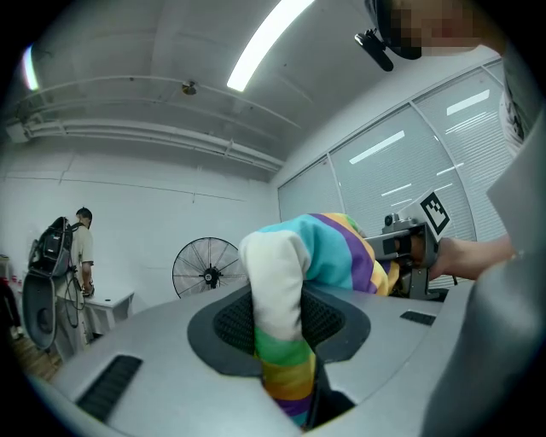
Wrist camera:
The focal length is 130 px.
Need to know the nearer one: point (273, 148) or point (250, 211).
[1] point (273, 148)
[2] point (250, 211)

[2] point (250, 211)

Find the difference in distance from the camera, point (215, 177) versus point (196, 204).
[1] 26 centimeters
[2] 14 centimeters

[1] 26 centimeters

Ranking point (179, 238) and point (196, 121) by distance from the camera, which comes out farther?
[1] point (179, 238)
[2] point (196, 121)

[2] point (196, 121)

Can you tell how far point (376, 226) is from the camera?
[1] 171 centimeters
[2] 95 centimeters

[2] 95 centimeters

